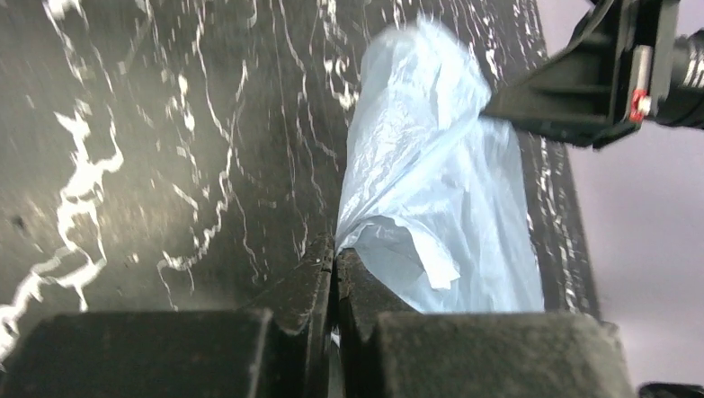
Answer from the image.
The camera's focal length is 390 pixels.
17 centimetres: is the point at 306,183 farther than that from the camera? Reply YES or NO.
YES
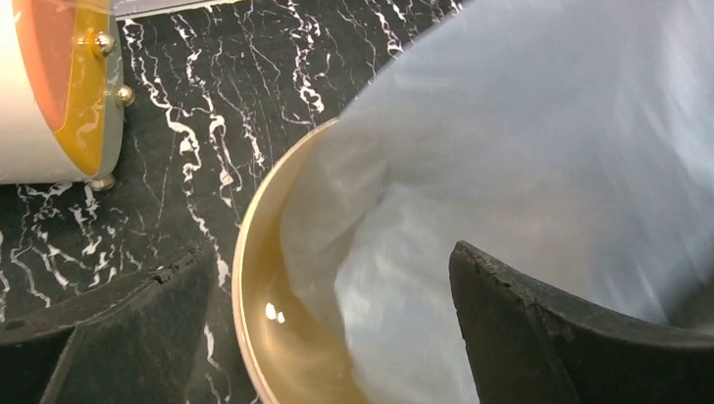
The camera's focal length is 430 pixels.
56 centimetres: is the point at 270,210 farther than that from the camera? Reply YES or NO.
NO
